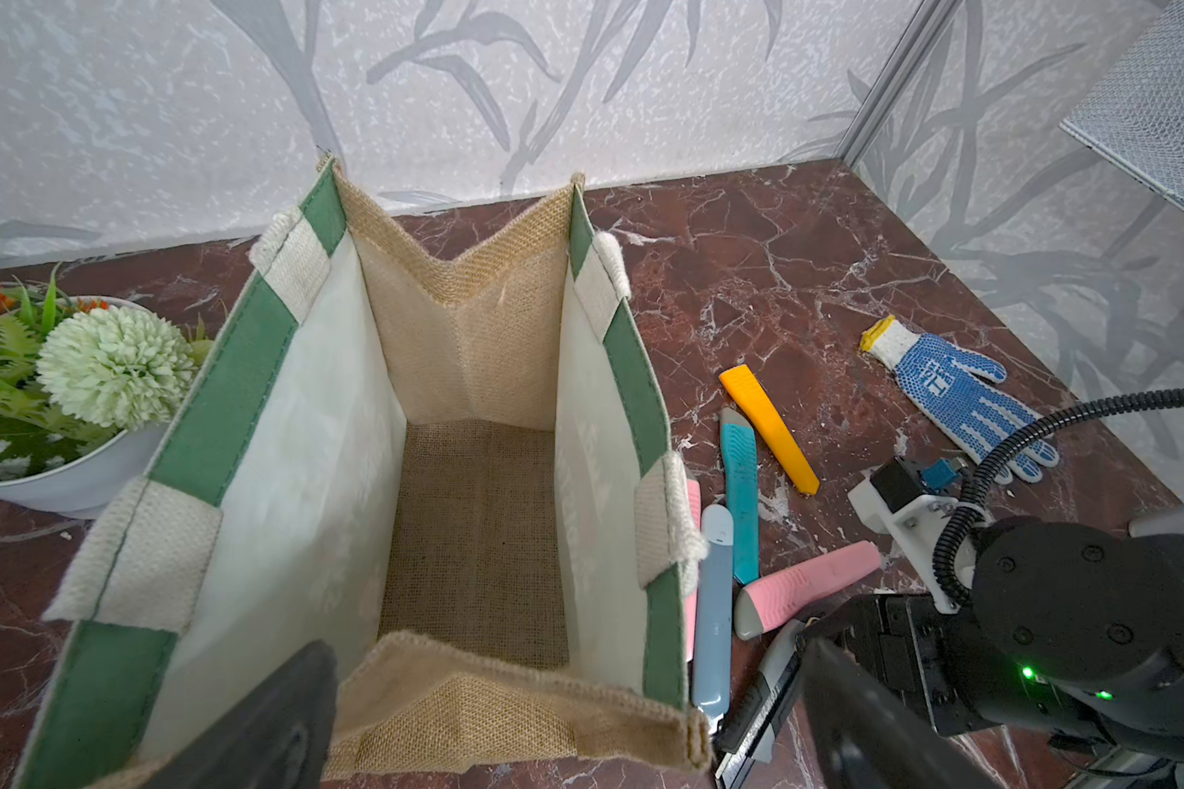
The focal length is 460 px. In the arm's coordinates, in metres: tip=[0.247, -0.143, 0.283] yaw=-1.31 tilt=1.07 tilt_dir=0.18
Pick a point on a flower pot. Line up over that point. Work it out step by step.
Flower pot: pixel (74, 489)
Where the gripper would land: (556, 681)
Gap right in the picture ~ -0.268 m
Gap up in the picture ~ 0.101 m
Picture right, in the arm's axes = (cos(yaw), sin(yaw)) = (cos(-1.31), sin(-1.31)) = (0.258, -0.966)
Picture up, in the arm's axes = (-sin(yaw), cos(yaw)) = (0.966, 0.258)
Move = gap right * picture right + gap up * picture up = -0.268 * (0.258, -0.966) + 0.101 * (0.966, 0.258) = (0.028, 0.285) m
New position = tip + move = (0.247, -0.143) + (0.028, 0.285) = (0.275, 0.142) m
Distance to move = sqrt(0.028**2 + 0.285**2) = 0.286 m
Already lined up (within 0.02 m)? 0.286 >= 0.02, so no
